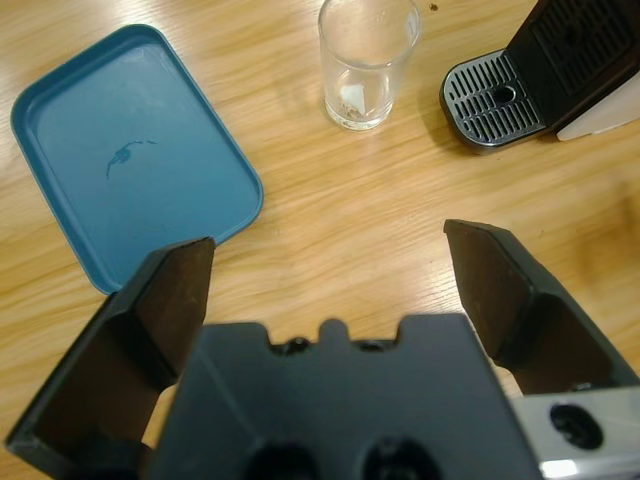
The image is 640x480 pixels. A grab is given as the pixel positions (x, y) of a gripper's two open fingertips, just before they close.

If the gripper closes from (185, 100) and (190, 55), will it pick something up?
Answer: No

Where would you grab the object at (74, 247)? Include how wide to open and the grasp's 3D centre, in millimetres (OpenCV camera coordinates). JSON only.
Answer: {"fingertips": [[167, 92], [207, 62]], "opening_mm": 48, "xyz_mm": [-134, -176, 286]}

